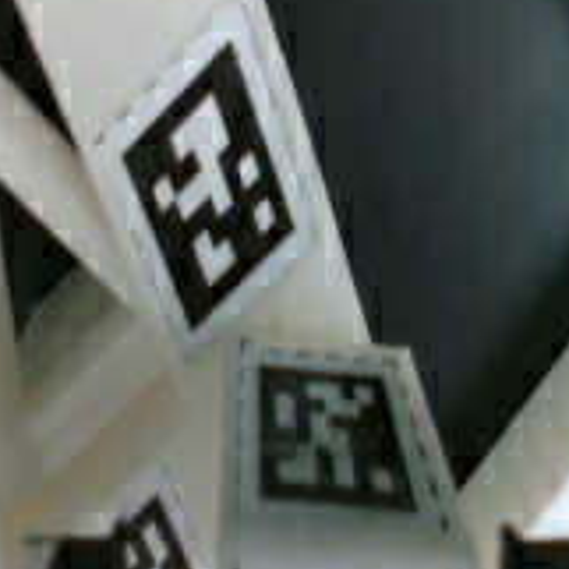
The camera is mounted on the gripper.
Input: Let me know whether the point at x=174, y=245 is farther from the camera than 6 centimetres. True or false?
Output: True.
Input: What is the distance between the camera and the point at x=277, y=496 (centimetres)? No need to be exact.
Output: Approx. 7 centimetres.
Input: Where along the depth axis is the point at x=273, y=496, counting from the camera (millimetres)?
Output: Approx. 72 millimetres.
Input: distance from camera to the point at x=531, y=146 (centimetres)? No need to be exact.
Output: Approx. 20 centimetres.
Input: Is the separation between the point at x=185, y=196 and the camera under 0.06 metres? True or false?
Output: False.
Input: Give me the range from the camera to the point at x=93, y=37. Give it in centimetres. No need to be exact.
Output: Approx. 9 centimetres.
